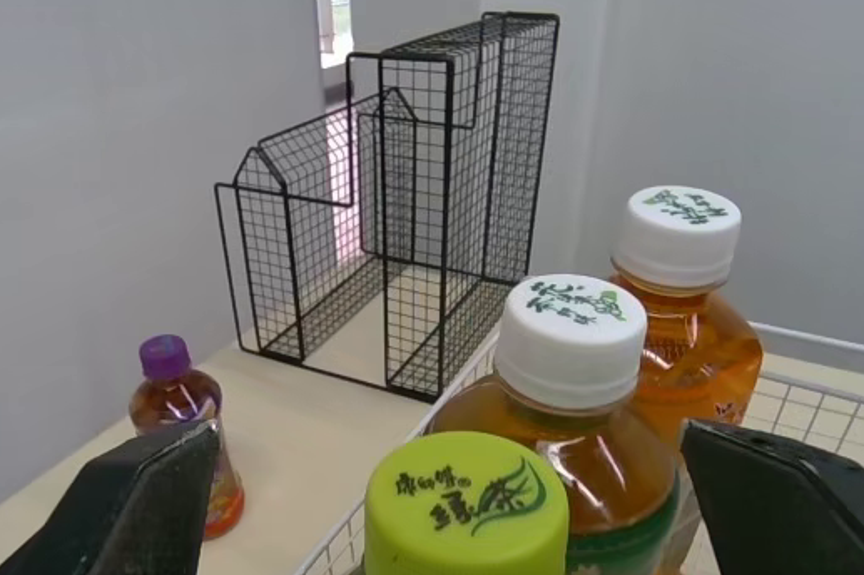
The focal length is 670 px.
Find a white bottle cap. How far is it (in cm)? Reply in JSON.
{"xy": [572, 330], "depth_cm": 13.2}
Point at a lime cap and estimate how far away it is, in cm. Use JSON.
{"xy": [465, 510], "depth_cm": 8.9}
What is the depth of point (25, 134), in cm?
62.2
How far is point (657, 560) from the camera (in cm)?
15.8
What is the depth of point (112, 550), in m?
0.065
